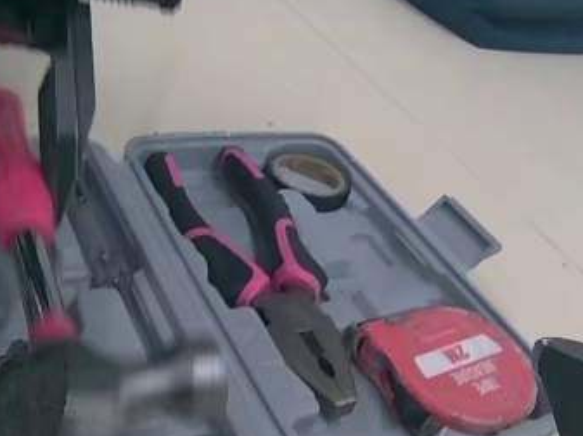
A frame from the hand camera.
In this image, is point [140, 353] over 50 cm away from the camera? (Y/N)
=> N
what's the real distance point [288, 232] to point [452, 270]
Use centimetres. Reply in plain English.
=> Point [288, 232] and point [452, 270] sit about 7.5 cm from each other.
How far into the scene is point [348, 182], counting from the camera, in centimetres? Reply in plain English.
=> Measured from the camera, point [348, 182] is 34.7 cm away.
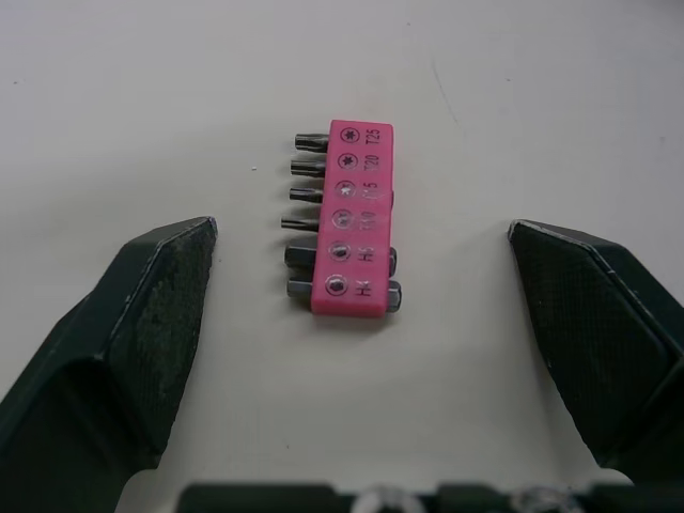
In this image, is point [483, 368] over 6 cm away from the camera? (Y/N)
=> Y
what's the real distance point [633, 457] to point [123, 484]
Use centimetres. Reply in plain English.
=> Point [633, 457] and point [123, 484] sit about 7.9 cm from each other.
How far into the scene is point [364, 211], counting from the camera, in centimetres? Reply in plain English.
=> Measured from the camera, point [364, 211] is 9.8 cm away.
